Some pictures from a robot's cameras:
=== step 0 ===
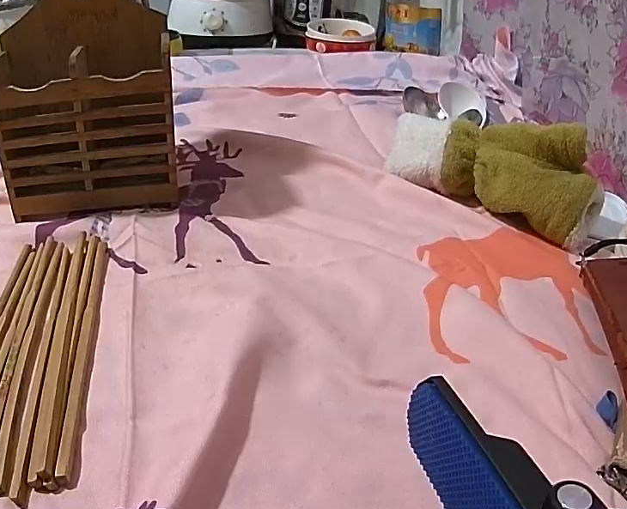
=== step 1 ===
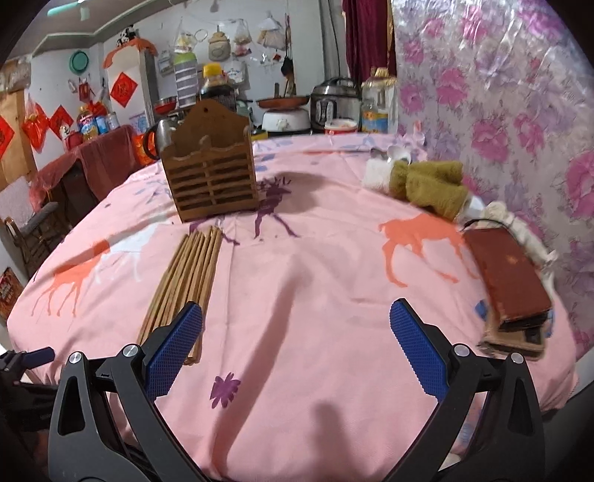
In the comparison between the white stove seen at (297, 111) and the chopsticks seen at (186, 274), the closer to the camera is the chopsticks.
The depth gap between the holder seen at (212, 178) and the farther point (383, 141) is 322 millimeters.
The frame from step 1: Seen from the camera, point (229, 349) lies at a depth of 176 millimeters.
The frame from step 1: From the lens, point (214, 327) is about 197 millimeters away.
